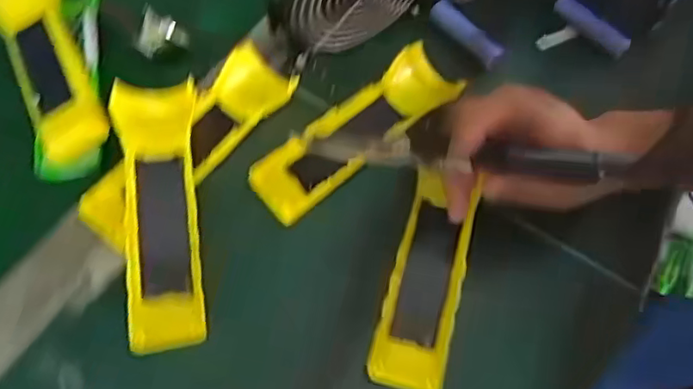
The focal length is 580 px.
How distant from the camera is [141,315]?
345 mm

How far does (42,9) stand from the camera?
41.6 centimetres

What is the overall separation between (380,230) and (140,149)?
0.23 meters

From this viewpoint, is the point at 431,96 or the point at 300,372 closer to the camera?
the point at 431,96

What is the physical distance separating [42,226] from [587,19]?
0.46 meters

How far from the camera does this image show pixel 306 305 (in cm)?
51.2

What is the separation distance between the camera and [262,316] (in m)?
0.51

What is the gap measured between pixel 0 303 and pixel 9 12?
0.21 meters

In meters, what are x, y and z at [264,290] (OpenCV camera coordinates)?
(-0.070, 0.081, 0.508)

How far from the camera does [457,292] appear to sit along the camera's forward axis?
0.36 meters

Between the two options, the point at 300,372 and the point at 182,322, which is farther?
the point at 300,372

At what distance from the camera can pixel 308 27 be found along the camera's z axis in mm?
399

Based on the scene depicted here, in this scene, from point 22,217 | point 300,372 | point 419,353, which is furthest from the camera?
point 300,372

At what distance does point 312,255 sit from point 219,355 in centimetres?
11.0

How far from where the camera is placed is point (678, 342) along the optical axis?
0.28m

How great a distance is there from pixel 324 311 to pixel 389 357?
17.5 centimetres

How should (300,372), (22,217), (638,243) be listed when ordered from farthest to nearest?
(300,372), (22,217), (638,243)

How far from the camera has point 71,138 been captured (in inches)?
14.81

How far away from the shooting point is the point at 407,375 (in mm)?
338

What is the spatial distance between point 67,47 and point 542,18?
379 millimetres

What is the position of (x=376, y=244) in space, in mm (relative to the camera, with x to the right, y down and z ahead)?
(27, 43, 519)

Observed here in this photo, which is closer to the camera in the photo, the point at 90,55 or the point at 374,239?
the point at 90,55

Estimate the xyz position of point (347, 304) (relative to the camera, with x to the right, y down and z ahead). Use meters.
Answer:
(0.001, 0.094, 0.516)
